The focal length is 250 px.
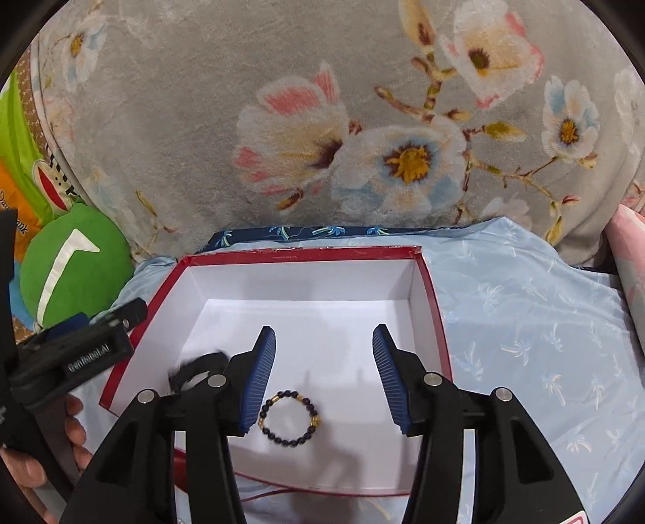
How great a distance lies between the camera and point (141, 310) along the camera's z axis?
0.486 feet

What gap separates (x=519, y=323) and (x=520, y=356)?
0.05 metres

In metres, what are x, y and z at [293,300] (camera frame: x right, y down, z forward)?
(-0.044, 0.041, 0.353)

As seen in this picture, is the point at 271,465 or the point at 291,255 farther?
the point at 291,255

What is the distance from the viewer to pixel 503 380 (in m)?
0.22

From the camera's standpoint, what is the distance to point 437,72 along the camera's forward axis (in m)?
0.21

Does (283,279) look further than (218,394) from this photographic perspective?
Yes

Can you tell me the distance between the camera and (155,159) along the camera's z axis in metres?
0.32

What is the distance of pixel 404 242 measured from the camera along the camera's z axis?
37.3 cm

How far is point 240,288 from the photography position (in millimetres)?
352

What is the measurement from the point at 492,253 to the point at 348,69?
347mm

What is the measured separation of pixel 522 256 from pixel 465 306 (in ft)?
0.52

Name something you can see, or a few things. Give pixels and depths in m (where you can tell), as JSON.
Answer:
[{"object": "beaded bracelet", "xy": [289, 417]}, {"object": "light blue sheet", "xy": [524, 323], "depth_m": 0.269}, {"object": "grey floral blanket", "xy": [323, 121], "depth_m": 0.288}]

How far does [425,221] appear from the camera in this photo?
408 mm

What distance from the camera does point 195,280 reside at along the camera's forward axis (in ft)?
1.15

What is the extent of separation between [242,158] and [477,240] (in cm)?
40.0

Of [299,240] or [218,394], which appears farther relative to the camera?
[299,240]

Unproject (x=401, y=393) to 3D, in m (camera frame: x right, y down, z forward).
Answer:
(0.025, 0.040, 0.072)
